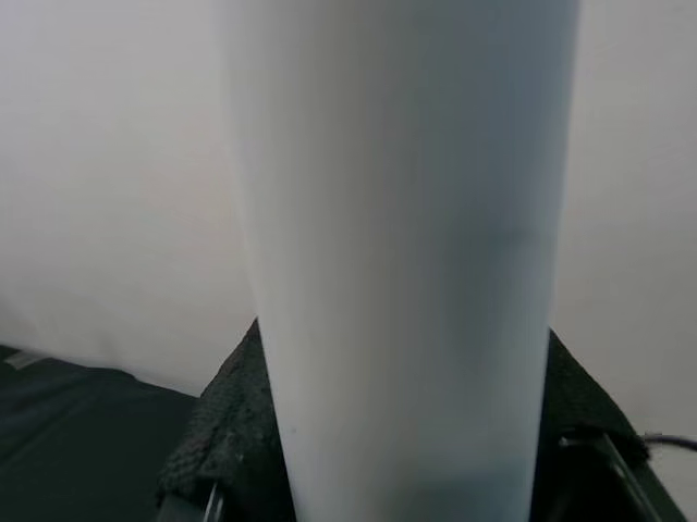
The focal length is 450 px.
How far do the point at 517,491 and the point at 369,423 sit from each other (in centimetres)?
2.5

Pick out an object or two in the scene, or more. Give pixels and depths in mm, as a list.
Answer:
- leg [404, 271]: 55 mm

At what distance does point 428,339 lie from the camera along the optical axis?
0.186 ft

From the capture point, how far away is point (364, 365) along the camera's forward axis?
57 millimetres

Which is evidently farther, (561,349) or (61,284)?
(61,284)

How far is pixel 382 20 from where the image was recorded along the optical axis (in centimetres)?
4.6

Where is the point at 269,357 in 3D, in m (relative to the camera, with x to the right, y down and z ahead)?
(-0.012, 0.014, 0.061)

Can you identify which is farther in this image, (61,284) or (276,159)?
(61,284)

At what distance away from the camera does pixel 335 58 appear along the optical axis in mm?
48

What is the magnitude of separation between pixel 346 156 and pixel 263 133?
0.01m

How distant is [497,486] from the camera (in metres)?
0.06

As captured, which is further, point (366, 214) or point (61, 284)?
point (61, 284)

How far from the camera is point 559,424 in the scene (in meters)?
0.06

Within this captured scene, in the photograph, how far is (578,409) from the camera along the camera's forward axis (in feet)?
0.21

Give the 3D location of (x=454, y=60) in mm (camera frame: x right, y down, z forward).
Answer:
(10, -21, 47)

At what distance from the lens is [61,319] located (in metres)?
0.81

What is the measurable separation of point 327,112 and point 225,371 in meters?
0.04
